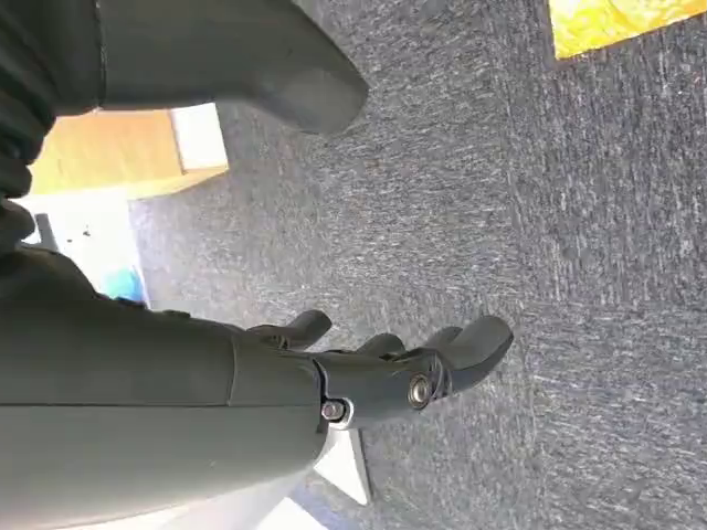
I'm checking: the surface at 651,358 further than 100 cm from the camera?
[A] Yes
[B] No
B
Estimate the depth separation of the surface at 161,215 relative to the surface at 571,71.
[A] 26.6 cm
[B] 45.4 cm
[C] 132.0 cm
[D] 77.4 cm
C
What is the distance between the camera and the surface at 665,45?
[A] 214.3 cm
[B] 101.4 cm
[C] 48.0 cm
C
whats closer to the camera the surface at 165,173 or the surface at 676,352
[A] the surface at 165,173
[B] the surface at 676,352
B
